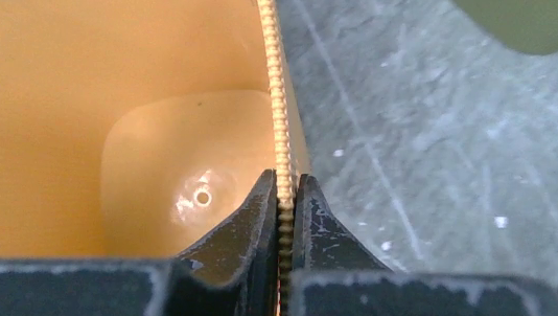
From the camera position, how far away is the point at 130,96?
0.288 metres

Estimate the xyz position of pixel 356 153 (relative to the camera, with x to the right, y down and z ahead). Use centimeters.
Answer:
(7.4, -0.5, 42.3)

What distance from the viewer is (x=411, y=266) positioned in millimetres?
404

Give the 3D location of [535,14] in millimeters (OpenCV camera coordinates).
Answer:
(208, -116, 342)

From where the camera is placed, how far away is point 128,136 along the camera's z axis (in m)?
0.292

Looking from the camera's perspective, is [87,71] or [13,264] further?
[87,71]

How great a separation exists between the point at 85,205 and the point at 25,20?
10.8 cm

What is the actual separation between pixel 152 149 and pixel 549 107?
35.7 centimetres

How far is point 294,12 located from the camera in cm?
44.9

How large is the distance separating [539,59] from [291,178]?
40.1 centimetres

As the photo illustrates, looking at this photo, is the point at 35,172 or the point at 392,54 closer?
the point at 35,172

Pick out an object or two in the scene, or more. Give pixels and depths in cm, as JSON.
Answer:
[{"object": "upright yellow slatted plastic basket", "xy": [28, 104], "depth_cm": 25.0}]

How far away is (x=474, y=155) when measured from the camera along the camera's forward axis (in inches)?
16.09

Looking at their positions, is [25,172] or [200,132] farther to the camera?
[200,132]

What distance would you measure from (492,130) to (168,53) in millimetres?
304

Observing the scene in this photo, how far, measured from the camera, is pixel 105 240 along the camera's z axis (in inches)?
11.16

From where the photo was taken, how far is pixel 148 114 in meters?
0.294

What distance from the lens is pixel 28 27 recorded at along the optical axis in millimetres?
232
